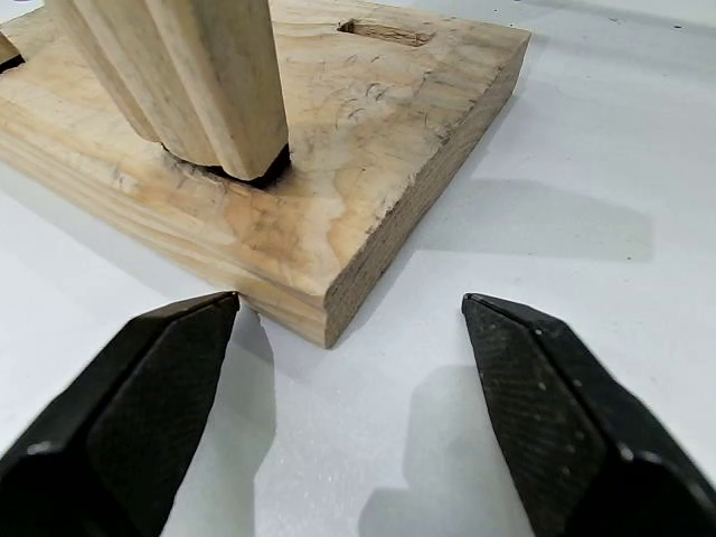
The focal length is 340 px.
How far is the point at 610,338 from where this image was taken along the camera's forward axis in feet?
0.325

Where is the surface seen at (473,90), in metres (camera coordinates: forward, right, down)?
(0.119, 0.041, -0.069)

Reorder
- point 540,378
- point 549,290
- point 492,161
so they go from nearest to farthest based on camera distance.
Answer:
1. point 540,378
2. point 549,290
3. point 492,161

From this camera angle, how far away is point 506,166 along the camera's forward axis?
144mm

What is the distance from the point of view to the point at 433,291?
11.1 centimetres

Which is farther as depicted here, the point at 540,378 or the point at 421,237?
the point at 421,237

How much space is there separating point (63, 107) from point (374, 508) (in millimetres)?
176

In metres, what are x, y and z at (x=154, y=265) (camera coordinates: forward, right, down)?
(0.122, -0.073, -0.007)

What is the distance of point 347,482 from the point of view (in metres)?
0.082

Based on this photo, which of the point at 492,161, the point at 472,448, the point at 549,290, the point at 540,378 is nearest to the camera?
the point at 540,378

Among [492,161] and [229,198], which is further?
[492,161]

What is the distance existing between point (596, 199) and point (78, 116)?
7.80 inches

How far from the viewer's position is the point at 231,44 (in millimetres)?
70

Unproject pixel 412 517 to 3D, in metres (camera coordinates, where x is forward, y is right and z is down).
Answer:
(0.079, 0.013, 0.054)

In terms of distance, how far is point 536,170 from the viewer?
141mm

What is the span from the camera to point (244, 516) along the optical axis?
81 mm

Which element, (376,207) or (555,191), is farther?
(555,191)

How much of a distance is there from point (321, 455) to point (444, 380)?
0.039m

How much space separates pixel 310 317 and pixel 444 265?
0.052 m

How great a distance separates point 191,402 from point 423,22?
0.594 feet

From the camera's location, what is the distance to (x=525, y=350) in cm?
6.7

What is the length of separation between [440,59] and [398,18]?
0.182 ft

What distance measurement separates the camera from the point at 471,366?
0.319 feet
